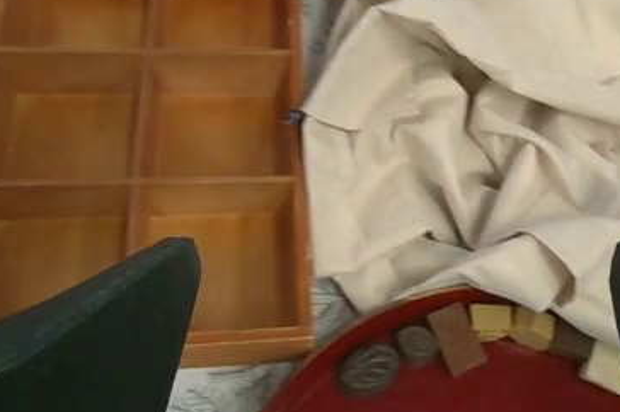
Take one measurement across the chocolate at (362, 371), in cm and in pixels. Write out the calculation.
Physical span ≈ 3.0 cm
Opposite edges: (339, 371), (397, 371)
Span in the image = 397 − 339 = 58 px
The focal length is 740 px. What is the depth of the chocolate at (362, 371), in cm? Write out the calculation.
Depth = focal length × physical span / span in the image = 740 × 3.0 / 58 = 38.3 cm
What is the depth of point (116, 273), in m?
0.119
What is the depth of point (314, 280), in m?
0.417
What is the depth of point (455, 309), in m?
0.403
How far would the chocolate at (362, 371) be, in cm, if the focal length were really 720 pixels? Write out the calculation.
Depth = focal length × physical span / span in the image = 720 × 3.0 / 58 = 37.2 cm
